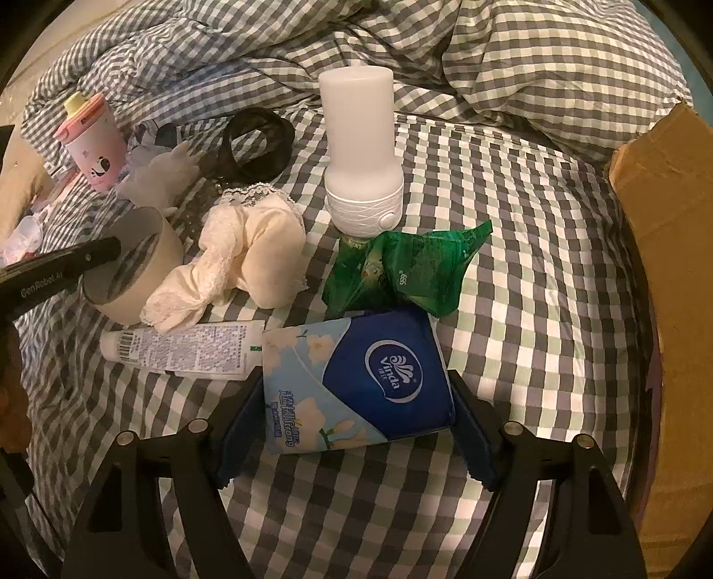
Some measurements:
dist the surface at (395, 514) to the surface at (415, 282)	10 cm
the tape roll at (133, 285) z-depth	12 cm
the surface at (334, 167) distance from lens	12 cm
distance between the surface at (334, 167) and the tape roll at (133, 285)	13 cm
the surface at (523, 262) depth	15 cm
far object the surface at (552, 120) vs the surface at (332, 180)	the surface at (552, 120)
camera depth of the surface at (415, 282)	11 cm
